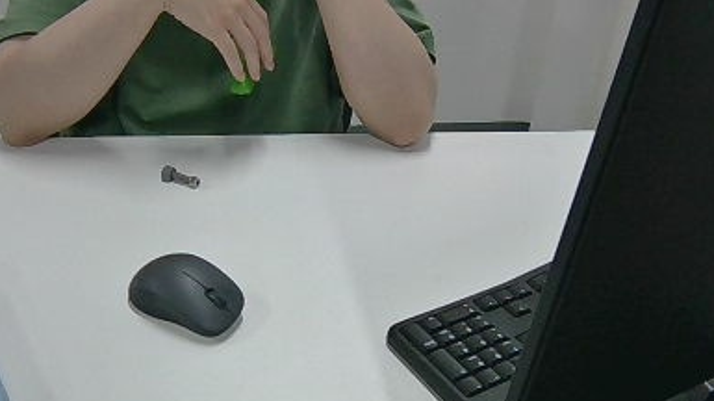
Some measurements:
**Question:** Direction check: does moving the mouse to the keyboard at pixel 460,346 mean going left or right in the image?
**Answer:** Right

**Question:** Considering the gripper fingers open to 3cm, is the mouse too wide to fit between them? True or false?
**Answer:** True

